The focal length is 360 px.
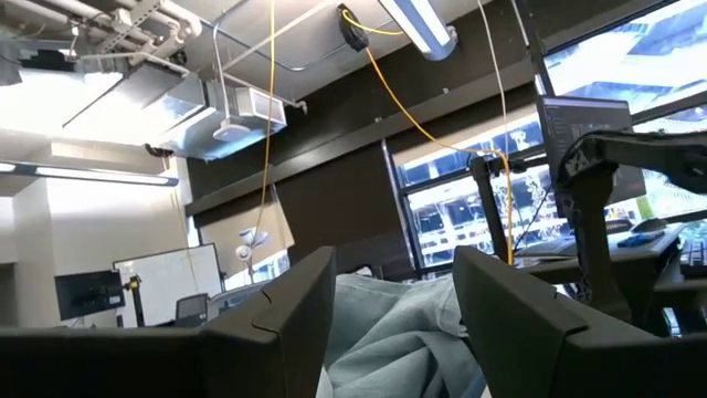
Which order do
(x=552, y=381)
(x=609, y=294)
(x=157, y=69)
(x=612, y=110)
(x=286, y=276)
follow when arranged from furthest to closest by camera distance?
(x=157, y=69)
(x=612, y=110)
(x=609, y=294)
(x=286, y=276)
(x=552, y=381)

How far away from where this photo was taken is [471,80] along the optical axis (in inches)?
119.47

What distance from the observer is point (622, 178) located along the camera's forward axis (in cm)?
114.6

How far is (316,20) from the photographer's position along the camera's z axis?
278.0cm

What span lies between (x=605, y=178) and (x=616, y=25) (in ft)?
9.707

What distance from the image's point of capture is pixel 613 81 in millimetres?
2698

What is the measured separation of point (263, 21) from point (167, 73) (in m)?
0.804

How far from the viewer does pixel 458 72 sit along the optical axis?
121.32 inches

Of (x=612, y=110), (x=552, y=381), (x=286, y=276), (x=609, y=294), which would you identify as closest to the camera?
(x=552, y=381)

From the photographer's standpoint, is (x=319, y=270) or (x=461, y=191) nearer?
(x=319, y=270)

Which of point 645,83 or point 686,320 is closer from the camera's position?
point 686,320

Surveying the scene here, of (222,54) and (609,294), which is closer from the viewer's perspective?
(609,294)

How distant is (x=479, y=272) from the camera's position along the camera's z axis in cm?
8.5

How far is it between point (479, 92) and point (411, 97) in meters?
0.594

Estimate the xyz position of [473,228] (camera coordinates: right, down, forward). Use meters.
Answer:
(1.014, 0.220, 3.112)

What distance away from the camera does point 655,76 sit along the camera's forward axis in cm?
259.7

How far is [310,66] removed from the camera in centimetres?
329.3

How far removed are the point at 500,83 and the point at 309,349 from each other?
325.6 cm

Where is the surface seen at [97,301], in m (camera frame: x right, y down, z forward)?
(-1.838, 0.697, 2.510)

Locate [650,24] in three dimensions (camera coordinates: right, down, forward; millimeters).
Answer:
(2159, -1311, 2607)

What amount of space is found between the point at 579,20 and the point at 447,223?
6.205 ft

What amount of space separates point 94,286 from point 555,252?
2.908m

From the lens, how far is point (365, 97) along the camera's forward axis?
3442mm
